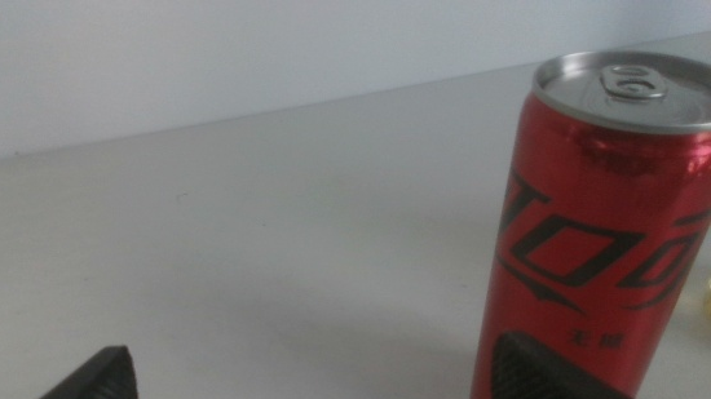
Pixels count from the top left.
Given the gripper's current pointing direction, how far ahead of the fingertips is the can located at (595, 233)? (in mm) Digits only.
49
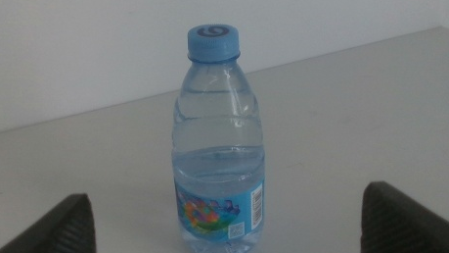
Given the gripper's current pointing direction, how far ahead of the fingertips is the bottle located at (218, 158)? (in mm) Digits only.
163
